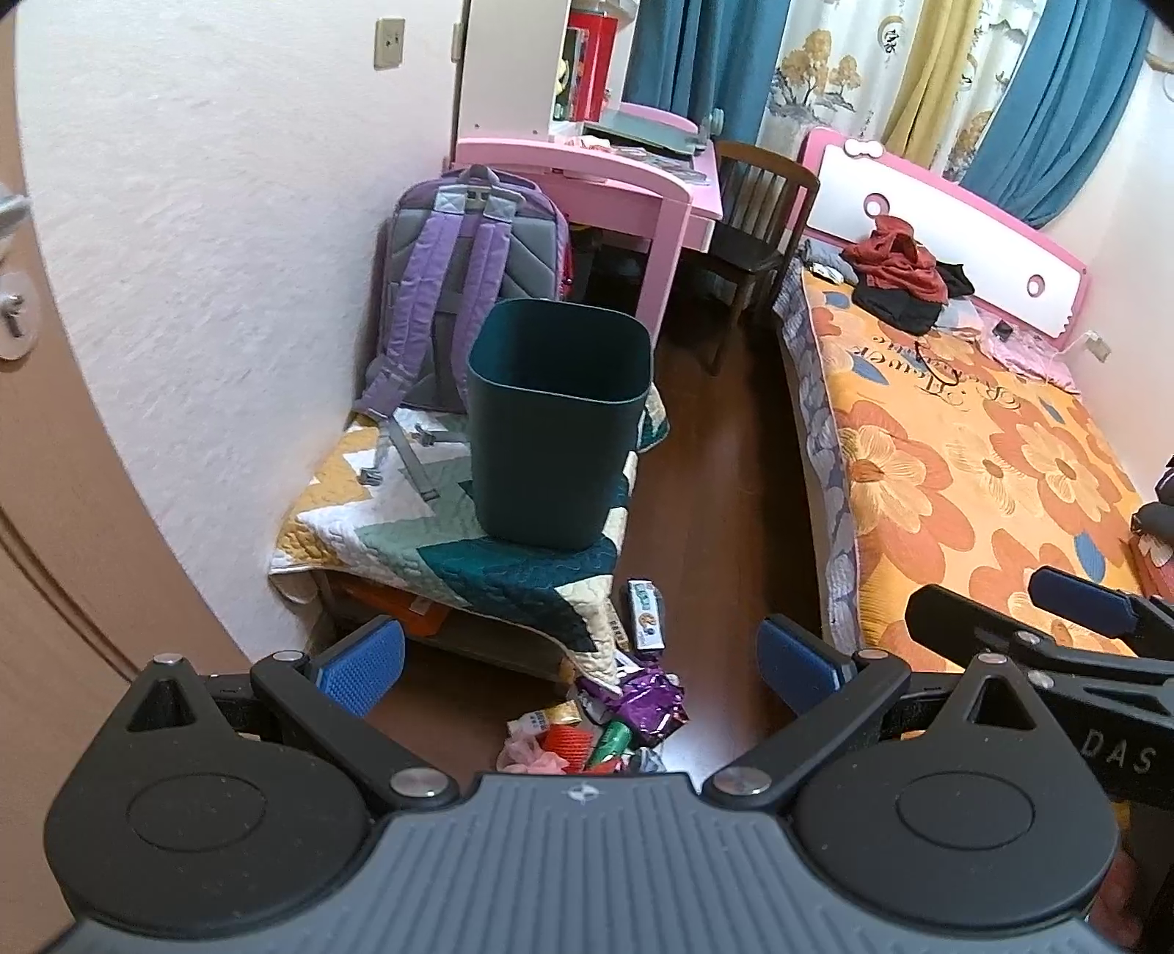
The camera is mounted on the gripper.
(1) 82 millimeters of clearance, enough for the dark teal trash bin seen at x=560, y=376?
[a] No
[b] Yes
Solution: a
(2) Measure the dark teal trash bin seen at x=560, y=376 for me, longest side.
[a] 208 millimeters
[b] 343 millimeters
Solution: b
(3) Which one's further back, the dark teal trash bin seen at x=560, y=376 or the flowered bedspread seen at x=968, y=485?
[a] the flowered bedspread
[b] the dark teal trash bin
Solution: a
